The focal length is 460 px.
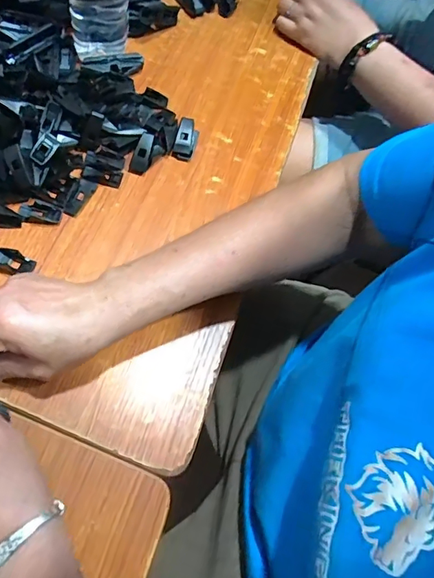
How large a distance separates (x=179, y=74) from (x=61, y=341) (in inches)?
14.44

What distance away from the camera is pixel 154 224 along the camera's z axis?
17.58 inches

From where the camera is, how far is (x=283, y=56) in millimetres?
576

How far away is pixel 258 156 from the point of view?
0.505m

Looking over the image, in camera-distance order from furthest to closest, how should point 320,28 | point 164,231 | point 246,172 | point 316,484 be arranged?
1. point 320,28
2. point 246,172
3. point 164,231
4. point 316,484

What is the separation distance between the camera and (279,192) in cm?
37.6

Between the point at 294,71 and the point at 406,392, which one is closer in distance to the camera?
the point at 406,392

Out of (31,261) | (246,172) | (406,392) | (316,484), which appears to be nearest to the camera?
(406,392)

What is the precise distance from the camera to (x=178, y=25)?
56.6cm

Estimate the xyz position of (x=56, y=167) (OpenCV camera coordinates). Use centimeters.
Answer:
(-15.9, -12.0, 42.6)

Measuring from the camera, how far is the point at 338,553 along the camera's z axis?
0.893 feet

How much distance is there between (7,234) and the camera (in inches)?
16.09

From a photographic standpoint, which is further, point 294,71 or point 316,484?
point 294,71

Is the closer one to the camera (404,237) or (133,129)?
(404,237)

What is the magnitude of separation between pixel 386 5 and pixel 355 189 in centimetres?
67.5

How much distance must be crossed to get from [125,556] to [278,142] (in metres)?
0.415

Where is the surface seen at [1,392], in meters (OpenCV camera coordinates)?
(-0.172, 0.081, 0.359)

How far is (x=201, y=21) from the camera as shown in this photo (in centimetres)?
57.9

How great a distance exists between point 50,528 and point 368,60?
574mm

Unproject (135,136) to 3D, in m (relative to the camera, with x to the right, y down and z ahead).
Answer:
(-0.087, -0.162, 0.463)

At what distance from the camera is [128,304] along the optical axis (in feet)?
1.114

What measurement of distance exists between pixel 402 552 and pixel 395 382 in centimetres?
7.8

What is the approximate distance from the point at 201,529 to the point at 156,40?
0.547m
